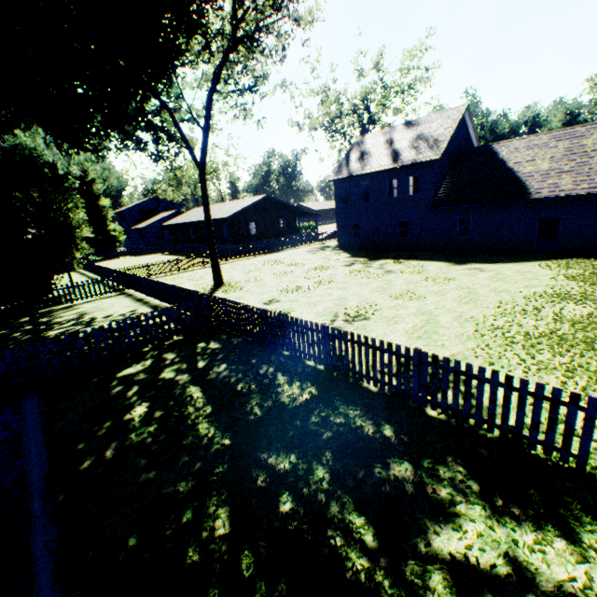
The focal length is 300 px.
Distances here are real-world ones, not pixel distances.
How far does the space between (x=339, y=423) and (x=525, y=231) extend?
846 inches

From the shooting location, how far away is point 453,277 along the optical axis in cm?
1575

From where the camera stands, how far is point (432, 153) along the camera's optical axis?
23.4m

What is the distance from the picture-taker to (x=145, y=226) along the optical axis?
1993 inches

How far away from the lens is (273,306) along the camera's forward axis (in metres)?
14.0

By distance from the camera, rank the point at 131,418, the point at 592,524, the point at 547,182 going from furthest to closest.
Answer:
1. the point at 547,182
2. the point at 131,418
3. the point at 592,524

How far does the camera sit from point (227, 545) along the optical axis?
3.92 m

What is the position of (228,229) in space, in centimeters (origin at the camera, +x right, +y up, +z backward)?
(-898, 886, -3806)

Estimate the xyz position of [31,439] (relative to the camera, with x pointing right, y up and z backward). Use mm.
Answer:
(-5641, -2983, -6301)

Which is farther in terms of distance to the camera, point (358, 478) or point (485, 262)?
point (485, 262)

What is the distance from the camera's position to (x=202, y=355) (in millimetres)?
9602

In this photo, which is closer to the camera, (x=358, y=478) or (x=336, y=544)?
(x=336, y=544)

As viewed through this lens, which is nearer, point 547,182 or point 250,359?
point 250,359

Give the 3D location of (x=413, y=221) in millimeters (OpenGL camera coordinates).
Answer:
(9829, 6566, -25469)

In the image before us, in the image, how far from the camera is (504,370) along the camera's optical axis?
710cm

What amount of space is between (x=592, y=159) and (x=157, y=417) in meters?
26.8

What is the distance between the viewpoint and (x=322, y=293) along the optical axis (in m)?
15.4

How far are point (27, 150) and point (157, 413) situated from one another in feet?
178

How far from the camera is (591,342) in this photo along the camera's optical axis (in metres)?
7.90

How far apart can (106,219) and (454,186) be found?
5073cm

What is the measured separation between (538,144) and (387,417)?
1021 inches

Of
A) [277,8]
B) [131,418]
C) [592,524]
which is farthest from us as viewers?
[277,8]

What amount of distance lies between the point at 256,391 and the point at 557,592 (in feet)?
18.7
